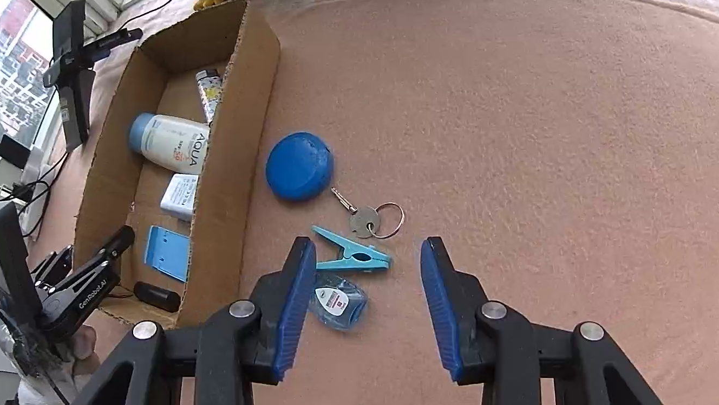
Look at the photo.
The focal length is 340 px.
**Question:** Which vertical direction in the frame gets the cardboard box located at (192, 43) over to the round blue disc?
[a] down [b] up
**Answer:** [a] down

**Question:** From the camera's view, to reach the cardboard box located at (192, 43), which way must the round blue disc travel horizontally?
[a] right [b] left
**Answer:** [b] left

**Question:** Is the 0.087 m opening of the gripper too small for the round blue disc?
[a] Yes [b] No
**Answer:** [b] No

